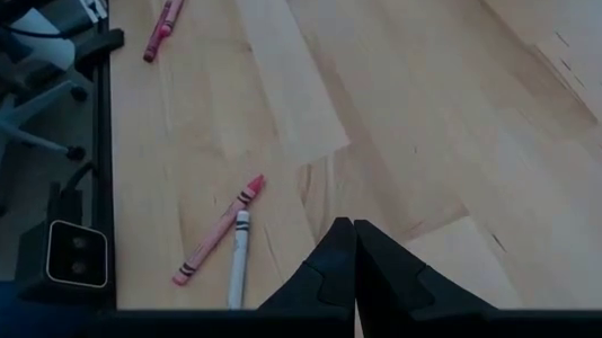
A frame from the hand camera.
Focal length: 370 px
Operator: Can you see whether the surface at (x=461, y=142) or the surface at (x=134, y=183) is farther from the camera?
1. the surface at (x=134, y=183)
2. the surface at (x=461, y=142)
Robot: 1. the surface at (x=134, y=183)
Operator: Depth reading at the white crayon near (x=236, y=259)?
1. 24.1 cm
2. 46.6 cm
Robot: 1. 24.1 cm
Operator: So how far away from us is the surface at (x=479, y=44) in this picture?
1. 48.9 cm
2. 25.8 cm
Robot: 2. 25.8 cm
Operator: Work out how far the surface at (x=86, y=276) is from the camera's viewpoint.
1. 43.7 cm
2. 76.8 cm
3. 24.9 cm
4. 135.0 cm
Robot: 3. 24.9 cm
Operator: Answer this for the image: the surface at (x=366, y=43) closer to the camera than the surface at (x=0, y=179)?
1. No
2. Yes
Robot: 2. Yes
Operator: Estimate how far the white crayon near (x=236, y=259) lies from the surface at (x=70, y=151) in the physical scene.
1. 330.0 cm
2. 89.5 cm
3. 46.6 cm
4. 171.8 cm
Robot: 4. 171.8 cm
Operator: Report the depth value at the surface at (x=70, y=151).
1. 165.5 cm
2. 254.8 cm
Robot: 1. 165.5 cm
